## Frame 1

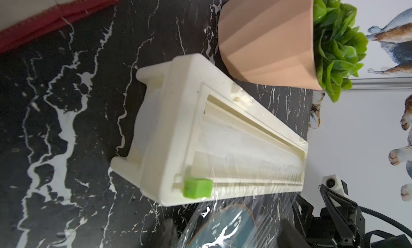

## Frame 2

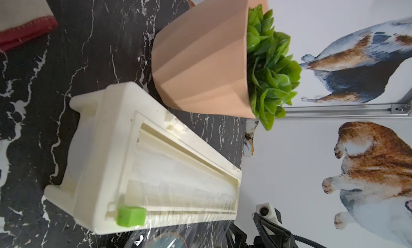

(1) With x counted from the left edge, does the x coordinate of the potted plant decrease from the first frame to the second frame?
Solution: Yes
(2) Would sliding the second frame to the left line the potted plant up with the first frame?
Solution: No
